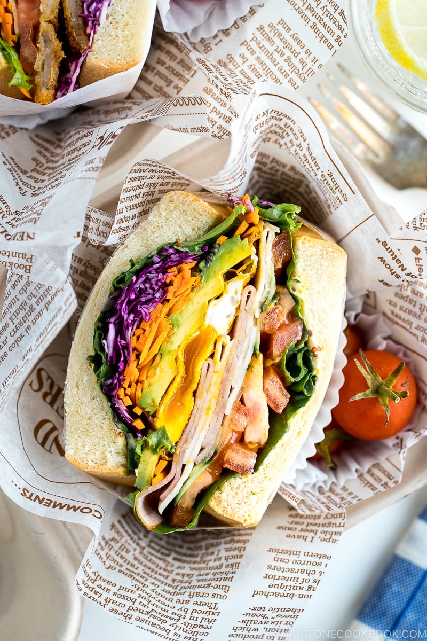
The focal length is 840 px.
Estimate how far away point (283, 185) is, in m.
0.326
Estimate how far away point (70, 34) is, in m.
0.313
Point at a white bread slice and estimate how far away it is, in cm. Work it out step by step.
Location: (82, 381)
Edges: (74, 463), (172, 192)
Size in pixels = √((172 - 74)² + (463 - 192)²) = 288 px
Actual size ≈ 10.0 cm
Depth = focal length · actual size / size in pixels = 840 · 10.0 / 288 = 29.2 cm
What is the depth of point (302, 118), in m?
0.298
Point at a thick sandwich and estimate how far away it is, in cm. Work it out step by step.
Location: (205, 358)
Edges: (139, 520), (267, 202)
Size in pixels = √((267 - 139)² + (520 - 202)²) = 343 px
Actual size ≈ 11.8 cm
Depth = focal length · actual size / size in pixels = 840 · 11.8 / 343 = 28.9 cm
